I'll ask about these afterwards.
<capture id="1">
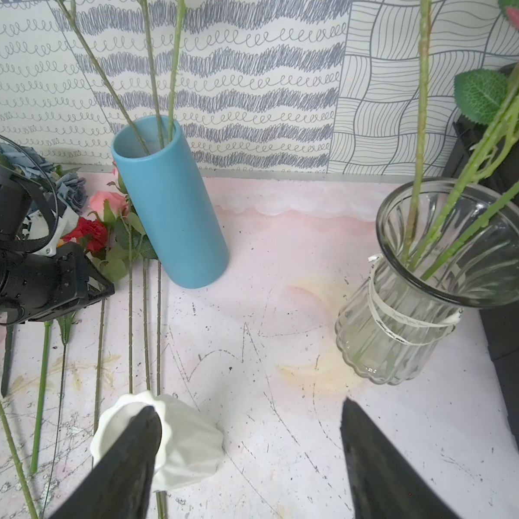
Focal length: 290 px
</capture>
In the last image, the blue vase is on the left.
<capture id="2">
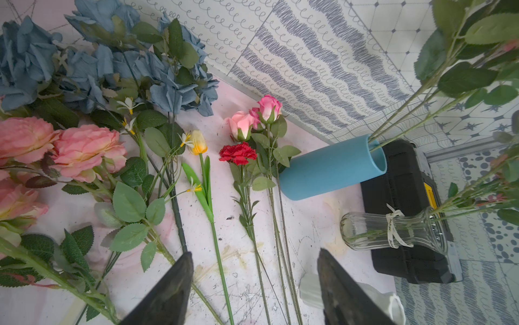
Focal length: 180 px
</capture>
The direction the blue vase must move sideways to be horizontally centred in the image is left.
